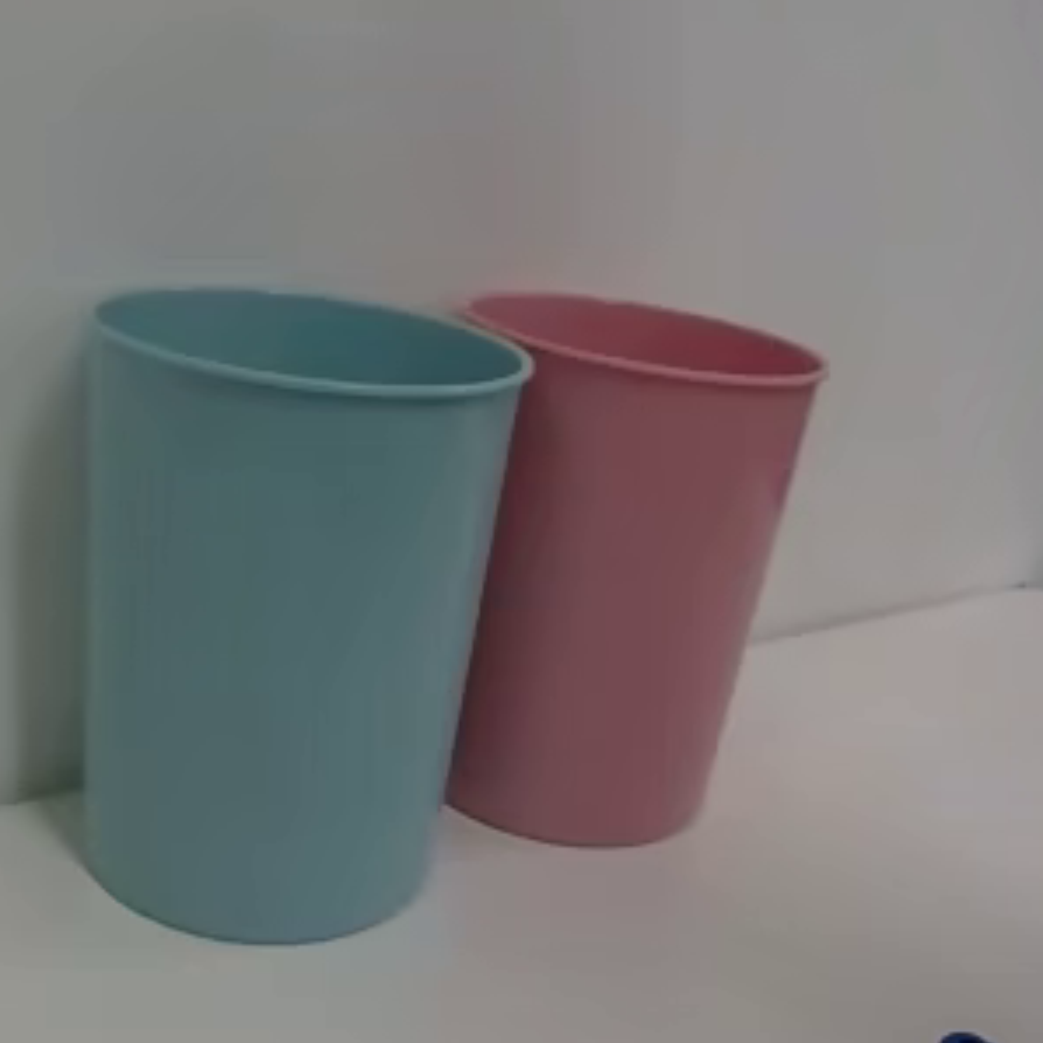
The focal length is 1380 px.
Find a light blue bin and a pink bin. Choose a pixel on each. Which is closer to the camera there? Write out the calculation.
Light blue bin: pixel (281, 558), depth ~ 46.1 cm
Pink bin: pixel (645, 495), depth ~ 55.8 cm
Compare the depths: 46.1 < 55.8
Answer: light blue bin
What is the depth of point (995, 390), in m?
0.935
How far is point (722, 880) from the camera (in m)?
0.624
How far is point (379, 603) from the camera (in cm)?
48.0
